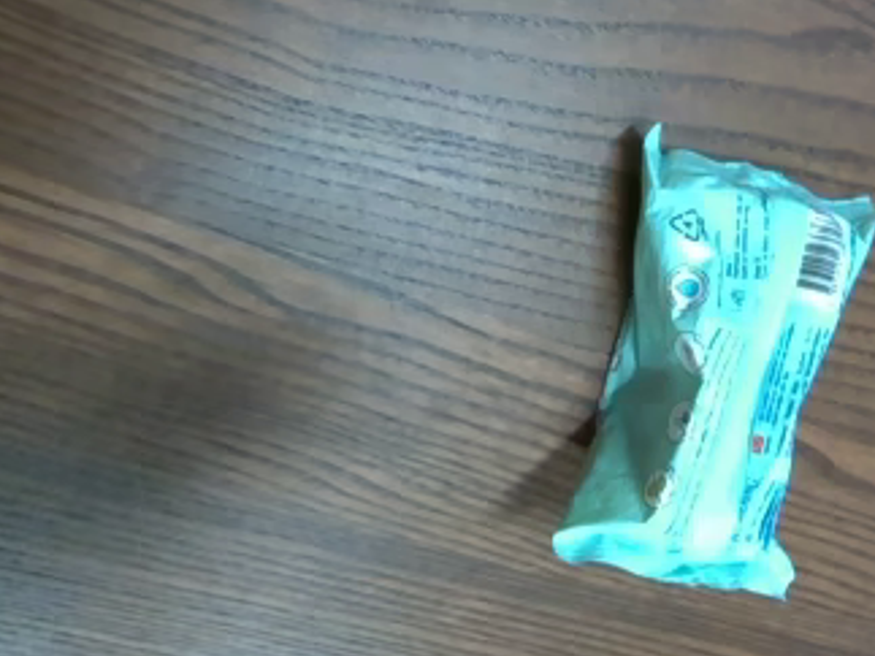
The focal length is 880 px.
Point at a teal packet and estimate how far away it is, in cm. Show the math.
Location: (754, 248)
Edges: (669, 581), (763, 172)
Span in the image = √((763 − 669)² + (581 − 172)²) = 420 px
Actual span ≈ 12.2 cm
Distance = focal length × actual span ÷ span in the image = 880 × 12.2 ÷ 420 = 25.6 cm
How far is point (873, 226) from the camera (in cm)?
27.0
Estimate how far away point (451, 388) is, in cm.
26.0
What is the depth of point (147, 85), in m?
0.223
